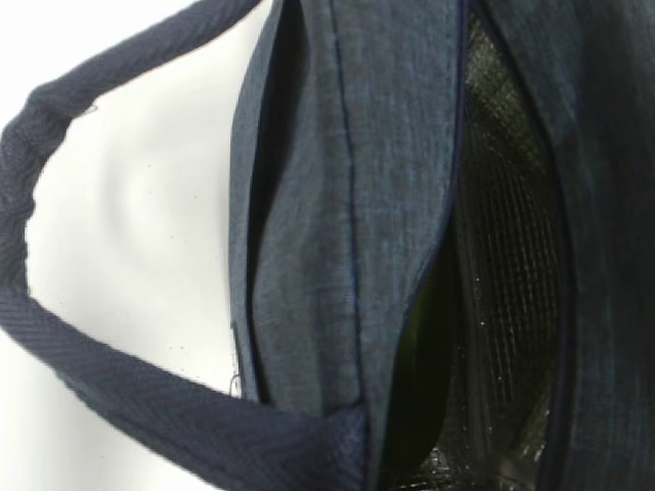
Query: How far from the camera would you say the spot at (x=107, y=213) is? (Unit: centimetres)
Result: 33.5 centimetres.
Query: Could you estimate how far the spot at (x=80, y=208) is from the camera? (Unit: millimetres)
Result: 336 millimetres.
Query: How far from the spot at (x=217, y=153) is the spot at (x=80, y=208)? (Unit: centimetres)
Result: 9.8 centimetres.
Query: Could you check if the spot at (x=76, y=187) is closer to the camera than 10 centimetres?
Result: Nope.
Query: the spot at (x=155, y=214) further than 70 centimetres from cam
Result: Nope.
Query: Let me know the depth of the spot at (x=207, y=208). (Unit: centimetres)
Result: 33.3 centimetres.
